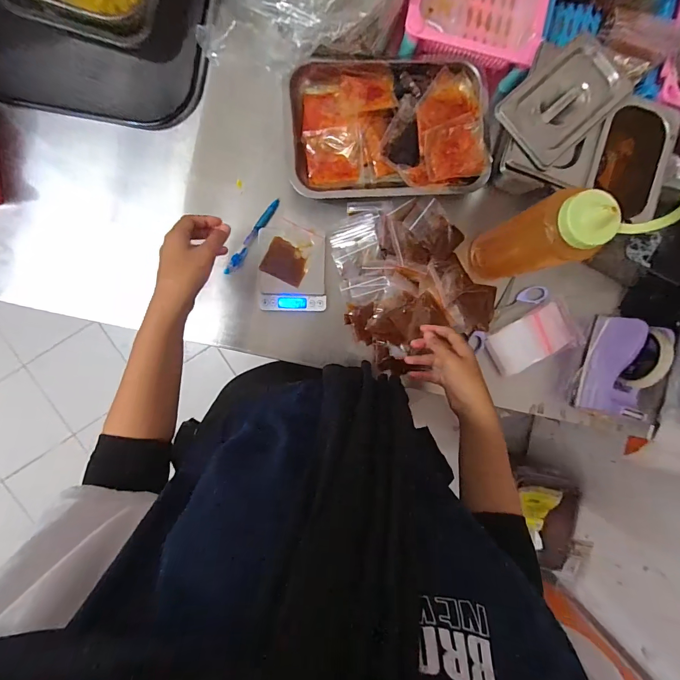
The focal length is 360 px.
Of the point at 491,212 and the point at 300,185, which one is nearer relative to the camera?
the point at 300,185

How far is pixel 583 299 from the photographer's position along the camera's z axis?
595mm

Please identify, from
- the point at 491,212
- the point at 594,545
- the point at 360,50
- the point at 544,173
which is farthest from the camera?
the point at 594,545

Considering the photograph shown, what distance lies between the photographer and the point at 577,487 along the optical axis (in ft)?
3.576

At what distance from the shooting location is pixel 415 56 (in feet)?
1.817

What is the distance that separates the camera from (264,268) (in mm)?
554

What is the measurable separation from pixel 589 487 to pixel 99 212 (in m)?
1.349

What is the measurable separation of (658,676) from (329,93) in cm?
136.1

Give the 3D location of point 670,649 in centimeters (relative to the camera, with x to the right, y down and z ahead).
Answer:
(72.3, 67.7, 79.6)

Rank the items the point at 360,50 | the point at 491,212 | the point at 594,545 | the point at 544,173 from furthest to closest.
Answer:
the point at 594,545, the point at 491,212, the point at 360,50, the point at 544,173

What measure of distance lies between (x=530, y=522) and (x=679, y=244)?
986mm

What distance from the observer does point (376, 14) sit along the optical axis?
471mm

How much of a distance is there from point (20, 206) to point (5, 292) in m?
0.129

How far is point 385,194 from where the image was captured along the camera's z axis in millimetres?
554

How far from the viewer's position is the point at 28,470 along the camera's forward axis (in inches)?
50.63

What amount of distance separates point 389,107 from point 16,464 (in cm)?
162.1

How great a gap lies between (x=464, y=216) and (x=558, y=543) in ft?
3.462

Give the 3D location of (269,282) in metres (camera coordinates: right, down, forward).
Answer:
(-0.109, -0.088, 0.559)

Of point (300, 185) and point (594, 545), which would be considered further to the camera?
point (594, 545)

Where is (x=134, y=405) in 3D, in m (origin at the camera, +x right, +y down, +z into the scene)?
(-0.212, 0.067, 0.375)

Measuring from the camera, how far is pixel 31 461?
1.301m

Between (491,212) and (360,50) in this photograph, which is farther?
(491,212)

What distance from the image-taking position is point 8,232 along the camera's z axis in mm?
537
